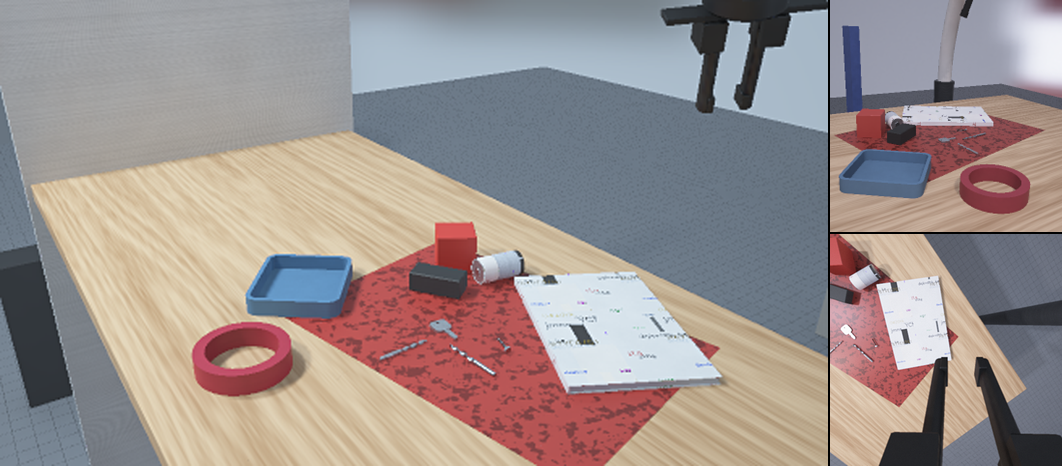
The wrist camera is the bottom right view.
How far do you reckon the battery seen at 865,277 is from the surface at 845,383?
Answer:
about 29.8 cm
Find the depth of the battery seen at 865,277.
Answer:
about 30.7 cm
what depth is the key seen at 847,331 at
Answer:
about 35.4 cm
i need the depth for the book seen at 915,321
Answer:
about 35.7 cm
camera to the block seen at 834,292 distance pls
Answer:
about 31.3 cm
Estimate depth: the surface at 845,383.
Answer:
about 38.5 cm
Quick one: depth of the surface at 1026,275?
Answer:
about 122.4 cm
